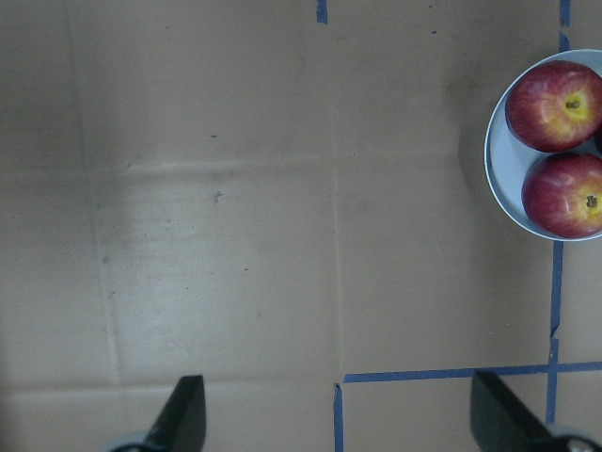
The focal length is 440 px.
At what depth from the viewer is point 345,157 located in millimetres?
443

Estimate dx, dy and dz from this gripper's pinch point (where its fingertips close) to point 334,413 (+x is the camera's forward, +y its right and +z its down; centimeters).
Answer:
(32.7, 2.4, 15.0)

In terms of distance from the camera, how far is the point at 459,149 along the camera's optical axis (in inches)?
17.35

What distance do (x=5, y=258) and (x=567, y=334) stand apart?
1.995ft

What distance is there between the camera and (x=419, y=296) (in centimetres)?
46.5

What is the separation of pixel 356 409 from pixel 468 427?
0.129 m

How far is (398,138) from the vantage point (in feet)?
1.444

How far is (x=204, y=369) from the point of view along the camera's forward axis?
1.573 feet

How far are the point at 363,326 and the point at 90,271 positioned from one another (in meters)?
0.297

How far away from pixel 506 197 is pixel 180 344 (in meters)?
0.375

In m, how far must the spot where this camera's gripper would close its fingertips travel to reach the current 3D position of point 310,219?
0.301

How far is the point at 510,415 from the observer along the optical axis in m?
0.117

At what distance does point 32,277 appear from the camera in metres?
0.464

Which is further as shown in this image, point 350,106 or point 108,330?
point 108,330

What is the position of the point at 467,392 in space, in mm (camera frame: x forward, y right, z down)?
(481, 182, 182)

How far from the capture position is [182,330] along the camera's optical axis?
0.473m

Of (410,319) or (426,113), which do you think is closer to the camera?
(426,113)

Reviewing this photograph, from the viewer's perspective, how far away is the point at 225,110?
1.435ft

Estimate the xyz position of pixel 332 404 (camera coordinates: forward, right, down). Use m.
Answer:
(0.485, 0.034, 0.197)

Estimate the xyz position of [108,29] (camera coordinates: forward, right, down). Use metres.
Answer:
(0.426, -0.190, -0.194)

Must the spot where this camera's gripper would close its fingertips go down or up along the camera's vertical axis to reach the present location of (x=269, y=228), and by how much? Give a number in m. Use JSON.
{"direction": "up", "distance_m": 0.057}

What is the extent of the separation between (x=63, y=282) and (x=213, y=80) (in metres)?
0.266

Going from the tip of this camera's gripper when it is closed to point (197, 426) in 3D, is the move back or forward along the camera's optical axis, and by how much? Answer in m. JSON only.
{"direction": "back", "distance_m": 0.025}

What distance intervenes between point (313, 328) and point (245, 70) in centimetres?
27.6

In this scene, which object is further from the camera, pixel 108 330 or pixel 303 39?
pixel 108 330
